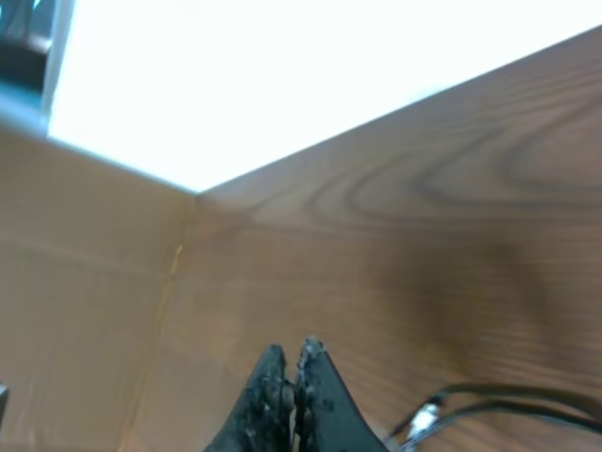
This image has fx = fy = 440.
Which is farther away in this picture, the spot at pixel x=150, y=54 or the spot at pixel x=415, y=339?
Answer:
The spot at pixel x=150, y=54.
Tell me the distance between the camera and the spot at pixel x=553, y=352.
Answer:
Approximately 29.8 cm.
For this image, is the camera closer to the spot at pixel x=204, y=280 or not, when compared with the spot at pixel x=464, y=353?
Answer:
No.
